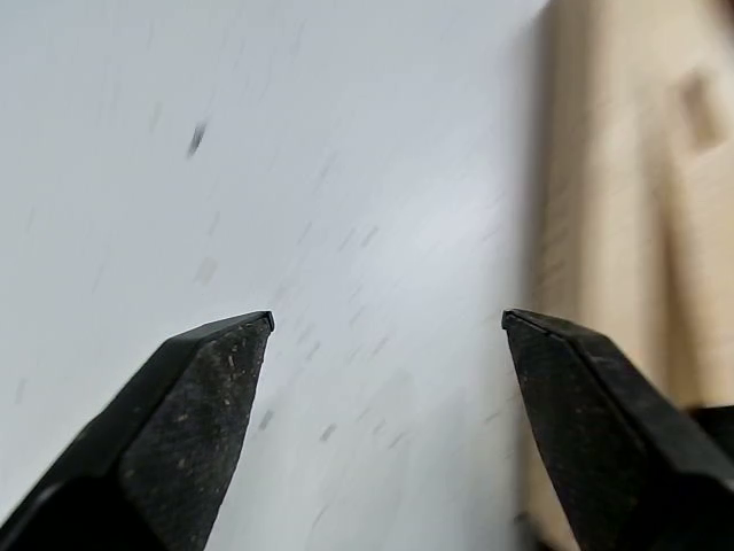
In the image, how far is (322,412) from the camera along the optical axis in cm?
11.6

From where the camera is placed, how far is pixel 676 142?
138 mm

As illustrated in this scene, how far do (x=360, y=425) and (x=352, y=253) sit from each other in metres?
0.061

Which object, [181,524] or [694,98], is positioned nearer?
[181,524]

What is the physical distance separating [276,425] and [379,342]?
0.142 feet

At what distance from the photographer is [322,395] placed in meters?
0.117

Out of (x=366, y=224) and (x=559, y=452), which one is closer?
(x=559, y=452)

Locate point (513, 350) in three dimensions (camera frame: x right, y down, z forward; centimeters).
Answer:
(3.7, 1.4, 9.4)

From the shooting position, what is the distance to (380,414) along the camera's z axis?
11.7cm

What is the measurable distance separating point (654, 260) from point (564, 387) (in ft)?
0.307

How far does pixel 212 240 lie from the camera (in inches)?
5.09

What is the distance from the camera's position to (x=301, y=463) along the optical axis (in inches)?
4.39

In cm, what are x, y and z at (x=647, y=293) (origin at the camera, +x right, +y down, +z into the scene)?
(9.6, -0.1, 12.3)

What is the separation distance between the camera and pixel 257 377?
92 millimetres

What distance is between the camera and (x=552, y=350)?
0.072 m

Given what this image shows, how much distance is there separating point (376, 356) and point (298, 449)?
0.039m

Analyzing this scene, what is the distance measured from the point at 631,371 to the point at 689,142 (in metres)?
0.136

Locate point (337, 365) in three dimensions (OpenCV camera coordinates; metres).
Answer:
(-0.013, 0.024, 0.120)

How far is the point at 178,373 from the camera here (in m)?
0.060

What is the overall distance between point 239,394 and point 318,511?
0.054 meters

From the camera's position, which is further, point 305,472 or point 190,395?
point 305,472
